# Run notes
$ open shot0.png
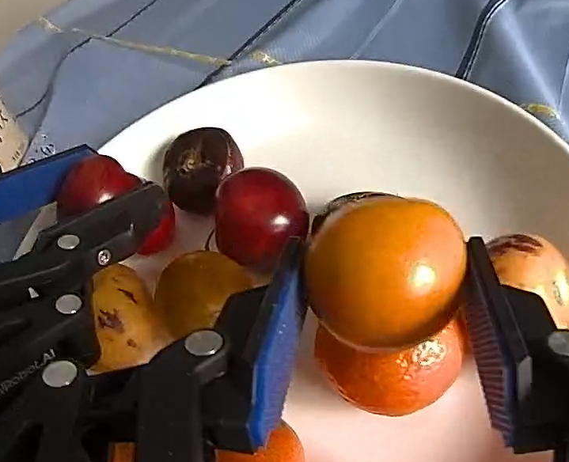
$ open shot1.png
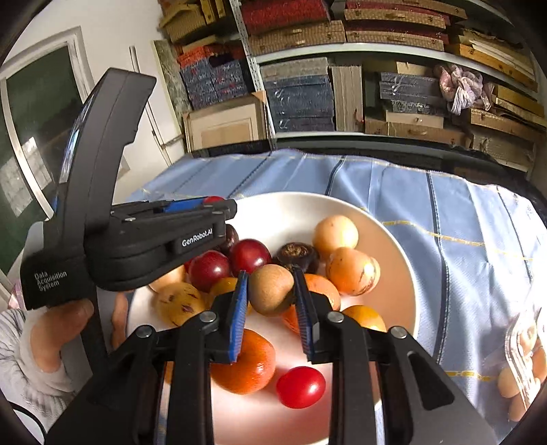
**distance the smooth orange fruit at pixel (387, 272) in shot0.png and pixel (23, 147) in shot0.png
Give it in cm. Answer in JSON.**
{"value_cm": 31.2}

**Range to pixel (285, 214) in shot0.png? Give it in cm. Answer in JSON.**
{"value_cm": 18.3}

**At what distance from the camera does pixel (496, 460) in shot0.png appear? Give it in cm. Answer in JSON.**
{"value_cm": 13.6}

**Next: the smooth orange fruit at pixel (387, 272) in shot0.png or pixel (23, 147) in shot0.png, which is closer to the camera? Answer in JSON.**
{"value": "smooth orange fruit at pixel (387, 272) in shot0.png"}

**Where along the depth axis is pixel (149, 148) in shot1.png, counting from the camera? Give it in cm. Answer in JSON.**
{"value_cm": 121.0}

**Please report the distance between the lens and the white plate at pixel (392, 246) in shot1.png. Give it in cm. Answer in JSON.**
{"value_cm": 15.9}

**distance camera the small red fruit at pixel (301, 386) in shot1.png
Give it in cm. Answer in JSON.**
{"value_cm": 9.7}

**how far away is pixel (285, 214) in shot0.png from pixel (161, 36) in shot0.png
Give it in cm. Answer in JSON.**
{"value_cm": 27.1}

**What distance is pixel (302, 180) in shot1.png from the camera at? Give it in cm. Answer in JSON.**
{"value_cm": 33.4}

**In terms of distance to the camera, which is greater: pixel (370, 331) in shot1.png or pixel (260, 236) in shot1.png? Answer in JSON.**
{"value": "pixel (260, 236) in shot1.png"}

